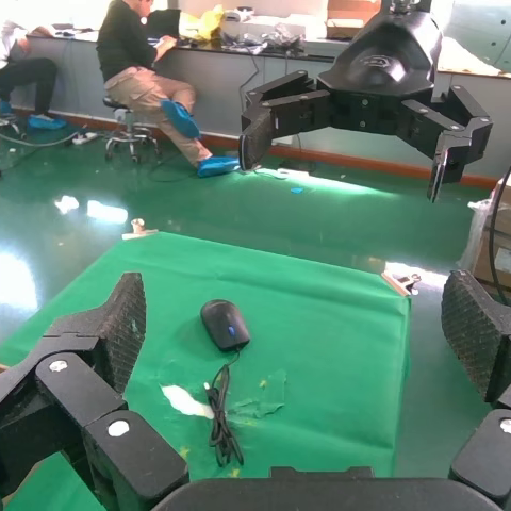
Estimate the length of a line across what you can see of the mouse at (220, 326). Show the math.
Physical size ≈ 5.6 cm
Endpoints: (208, 332), (242, 317)
Size in the image = sqrt((242 - 208)^2 + (332 - 317)^2) = 37 px
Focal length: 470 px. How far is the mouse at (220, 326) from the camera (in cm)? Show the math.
Depth = focal length * physical size / size in the image = 470 * 5.6 / 37 = 71.1 cm
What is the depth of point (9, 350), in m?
0.672
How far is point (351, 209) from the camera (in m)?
2.445
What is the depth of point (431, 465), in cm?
122.4
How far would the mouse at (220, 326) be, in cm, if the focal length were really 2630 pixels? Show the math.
Depth = focal length * physical size / size in the image = 2630 * 5.6 / 37 = 398.1 cm
